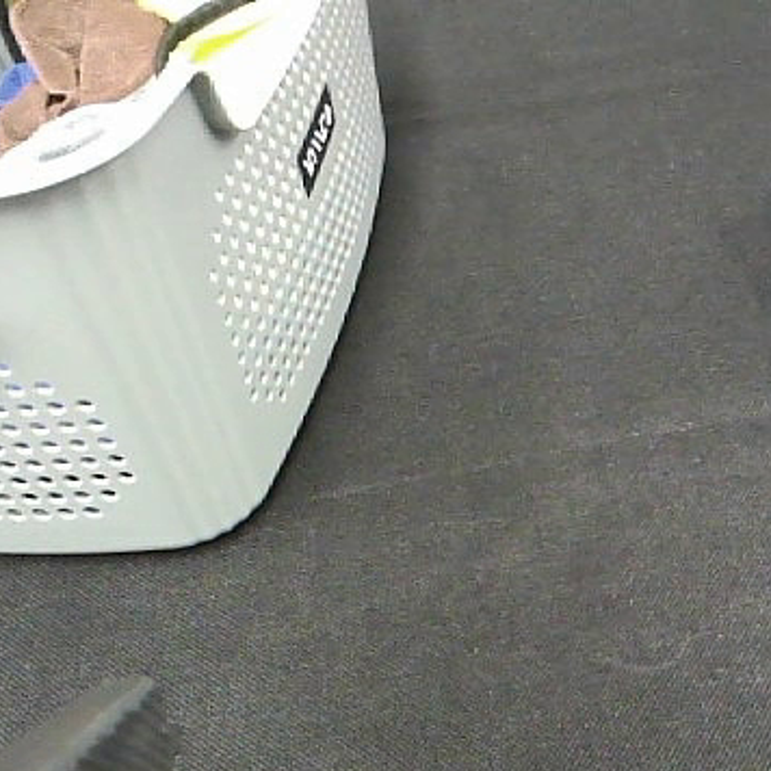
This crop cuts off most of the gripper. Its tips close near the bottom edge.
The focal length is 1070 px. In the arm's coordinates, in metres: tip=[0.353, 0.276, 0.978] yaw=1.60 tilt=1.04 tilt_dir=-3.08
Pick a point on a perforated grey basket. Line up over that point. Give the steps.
Perforated grey basket: pixel (165, 369)
Going straight down, the gripper lands: below the image
Offset right in the image ≈ -0.122 m
Offset up in the image ≈ 0.195 m
Image right, in the arm's axes = (cos(yaw), sin(yaw)) = (cos(1.60), sin(1.60)) = (-0.029, 1.000)
Image up, in the arm's axes = (-sin(yaw), cos(yaw)) = (-1.000, -0.029)
Move = offset right × image right + offset up × image up = -0.122 × (-0.029, 1.000) + 0.195 × (-1.000, -0.029) = (-0.191, -0.128) m
Goal = tip + move = (0.353, 0.276) + (-0.191, -0.128) = (0.162, 0.148) m
Length of the move = √((-0.191)² + (-0.128)²) = 0.230 m
Lined up to begin with (within 0.02 m)? 0.230 ≥ 0.02, so no
